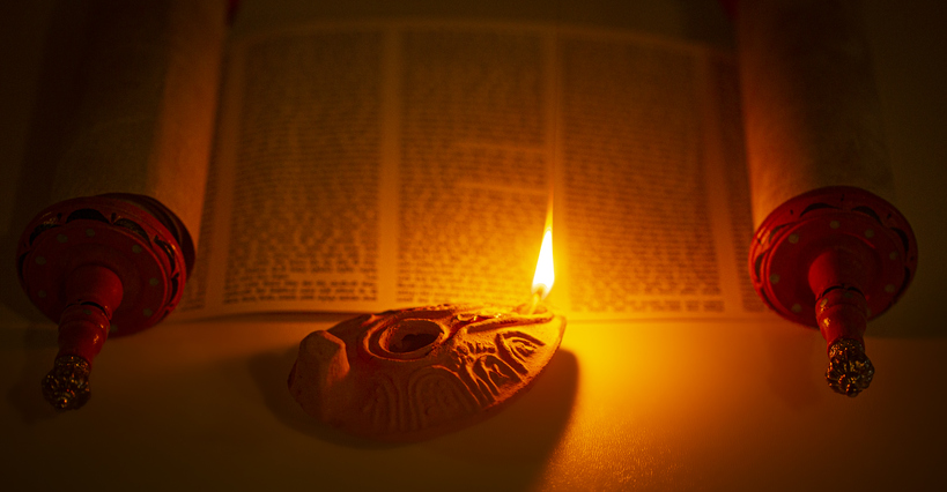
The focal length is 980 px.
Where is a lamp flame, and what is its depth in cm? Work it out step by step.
Pixel: (545, 266)
Opposite edges: (541, 299), (548, 224)
Span in pixels = sqrt((548 - 541)^2 + (299 - 224)^2) = 75 px
True span ≈ 2.9 cm
Depth = focal length * true span / span in pixels = 980 * 2.9 / 75 = 37.9 cm
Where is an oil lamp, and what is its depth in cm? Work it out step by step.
Pixel: (427, 364)
Opposite edges: (295, 399), (563, 327)
Span in pixels = sqrt((563 - 295)^2 + (399 - 327)^2) = 278 px
True span ≈ 9.6 cm
Depth = focal length * true span / span in pixels = 980 * 9.6 / 278 = 33.8 cm
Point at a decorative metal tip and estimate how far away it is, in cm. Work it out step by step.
Pixel: (849, 367)
Opposite edges: (844, 338), (852, 396)
Span in pixels = sqrt((852 - 844)^2 + (396 - 338)^2) = 59 px
True span ≈ 1.9 cm
Depth = focal length * true span / span in pixels = 980 * 1.9 / 59 = 31.6 cm
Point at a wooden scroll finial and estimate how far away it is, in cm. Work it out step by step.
Pixel: (100, 278)
Opposite edges: (44, 394), (141, 195)
Span in pixels = sqrt((141 - 44)^2 + (394 - 195)^2) = 221 px
True span ≈ 8.2 cm
Depth = focal length * true span / span in pixels = 980 * 8.2 / 221 = 36.4 cm
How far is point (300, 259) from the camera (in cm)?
41.7
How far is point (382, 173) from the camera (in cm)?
44.3
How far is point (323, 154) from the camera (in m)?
0.448
